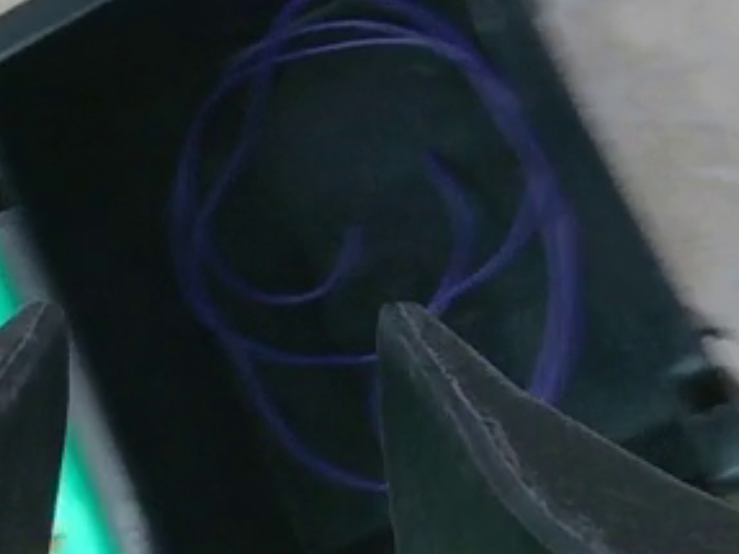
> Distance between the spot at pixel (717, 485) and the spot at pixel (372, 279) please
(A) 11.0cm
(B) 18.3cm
A
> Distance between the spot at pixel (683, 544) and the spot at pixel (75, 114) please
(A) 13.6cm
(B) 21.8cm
B
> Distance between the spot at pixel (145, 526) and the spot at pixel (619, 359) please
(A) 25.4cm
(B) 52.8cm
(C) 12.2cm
C
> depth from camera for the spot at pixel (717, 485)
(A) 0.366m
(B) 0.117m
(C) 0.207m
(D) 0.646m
C
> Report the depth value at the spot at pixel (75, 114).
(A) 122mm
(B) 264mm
B
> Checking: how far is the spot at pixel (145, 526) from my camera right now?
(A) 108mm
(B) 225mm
B
